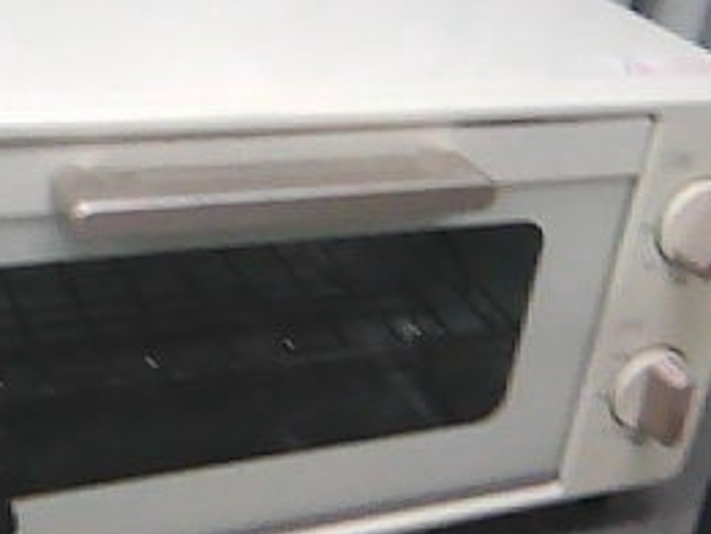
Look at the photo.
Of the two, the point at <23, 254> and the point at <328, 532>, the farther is the point at <328, 532>.
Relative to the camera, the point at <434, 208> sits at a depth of 40.1 cm.
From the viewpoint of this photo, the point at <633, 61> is 49.0 cm away.
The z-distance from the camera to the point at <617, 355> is 50.3 cm.
